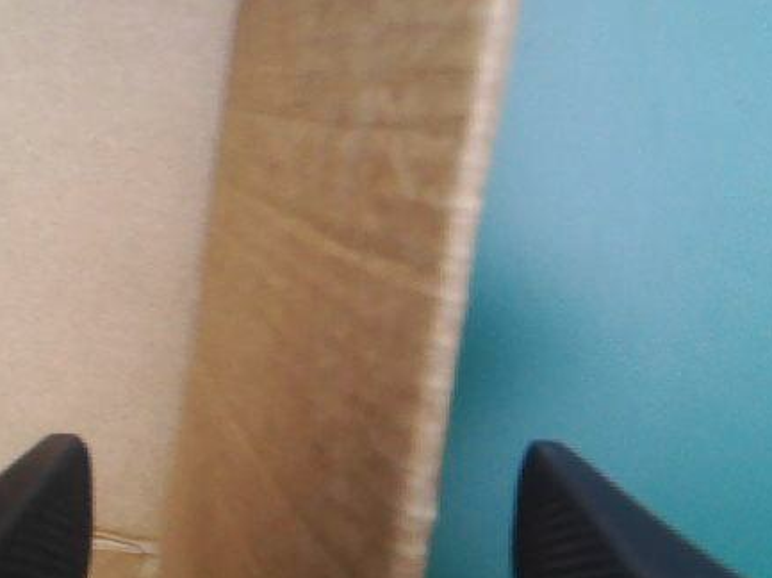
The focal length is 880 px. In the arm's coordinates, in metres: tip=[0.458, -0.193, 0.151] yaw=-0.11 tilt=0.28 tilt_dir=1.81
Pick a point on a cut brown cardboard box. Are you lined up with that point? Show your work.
Cut brown cardboard box: at (49, 193)
Spot straight below the gripper: (331, 380)
Error right in the picture ≈ -0.064 m
Error up in the picture ≈ 0.040 m
Picture right, in the arm's axes = (cos(yaw), sin(yaw)) = (cos(-0.11), sin(-0.11)) = (0.994, -0.110)
Picture up, in the arm's axes = (-sin(yaw), cos(yaw)) = (0.110, 0.994)
Move = error right × picture right + error up × picture up = -0.064 × (0.994, -0.110) + 0.040 × (0.110, 0.994) = (-0.059, 0.047) m
Goal = tip + move = (0.458, -0.193) + (-0.059, 0.047) = (0.399, -0.146) m
Length of the move = √((-0.059)² + 0.047²) = 0.075 m
Lined up (within 0.02 m)? 0.075 ≥ 0.02, so no
